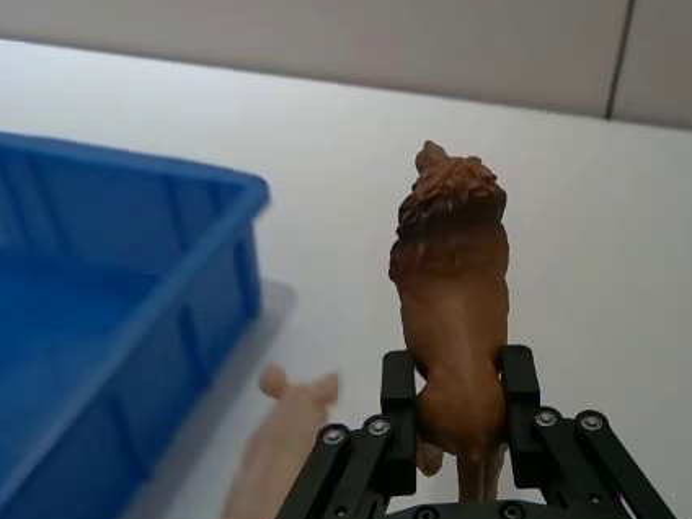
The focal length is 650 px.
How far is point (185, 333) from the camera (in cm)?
26.0
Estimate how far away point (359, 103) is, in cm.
54.1
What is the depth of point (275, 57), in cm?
58.4
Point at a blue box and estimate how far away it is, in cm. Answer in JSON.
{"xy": [102, 162], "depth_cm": 31.4}
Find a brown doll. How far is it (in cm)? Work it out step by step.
Position in the image: (451, 278)
Edges: (402, 320), (506, 320)
Span in the image = 506 - 402 = 104 px
Real span ≈ 2.7 cm
Distance from the camera = focal length · real span / span in the image = 650 · 2.7 / 104 = 16.9 cm
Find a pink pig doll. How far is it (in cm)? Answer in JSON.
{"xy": [266, 467], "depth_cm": 20.7}
